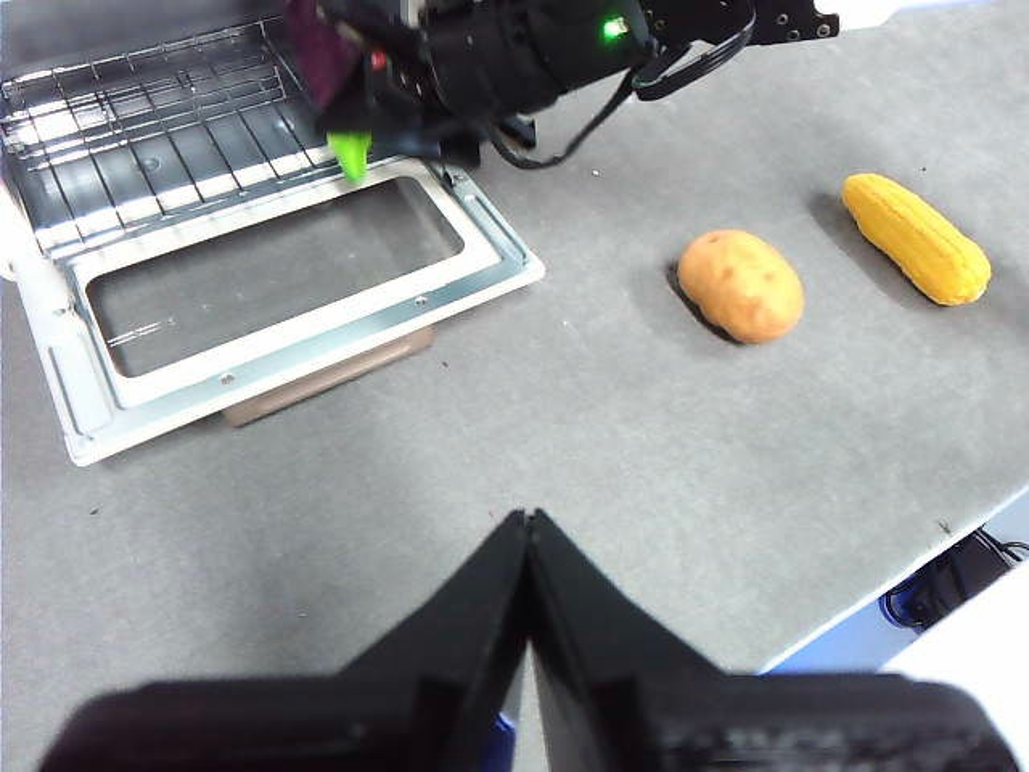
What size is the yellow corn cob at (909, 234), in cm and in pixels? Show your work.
Actual size ≈ 13.5 cm
Opposite edges: (846, 180), (981, 295)
Apparent size = √((981 - 846)² + (295 - 180)²) = 177 px
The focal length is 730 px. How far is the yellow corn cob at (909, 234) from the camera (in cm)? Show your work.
Distance = focal length × actual size / apparent size = 730 × 13.5 / 177 = 55.7 cm
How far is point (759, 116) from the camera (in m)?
0.657
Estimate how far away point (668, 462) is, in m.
0.461
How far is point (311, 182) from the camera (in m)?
0.516
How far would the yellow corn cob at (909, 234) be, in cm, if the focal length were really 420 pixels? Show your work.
Distance = focal length × actual size / apparent size = 420 × 13.5 / 177 = 32.0 cm
